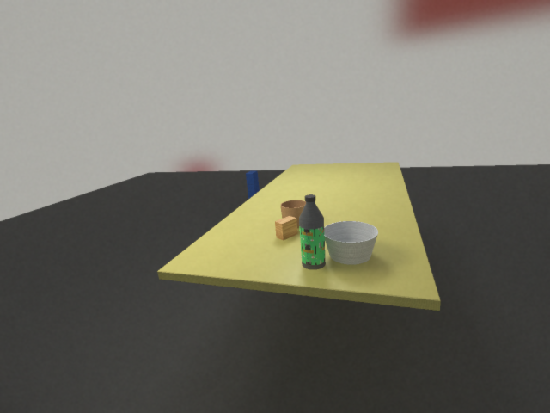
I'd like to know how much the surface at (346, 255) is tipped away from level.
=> 76°
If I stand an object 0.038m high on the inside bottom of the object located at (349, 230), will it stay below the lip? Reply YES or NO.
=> YES
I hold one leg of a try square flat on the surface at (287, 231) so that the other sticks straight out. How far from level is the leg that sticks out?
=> 0°
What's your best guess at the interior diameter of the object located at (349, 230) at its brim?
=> 0.158m
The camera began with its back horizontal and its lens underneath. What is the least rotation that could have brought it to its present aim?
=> 72°
